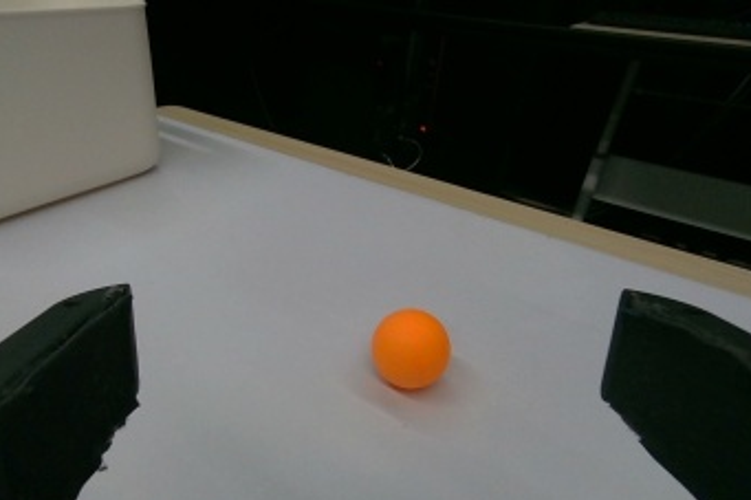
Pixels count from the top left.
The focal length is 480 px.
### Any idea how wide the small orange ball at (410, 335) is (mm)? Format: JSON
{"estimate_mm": 37}

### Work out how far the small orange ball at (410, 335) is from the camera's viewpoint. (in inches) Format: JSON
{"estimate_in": 8.9}

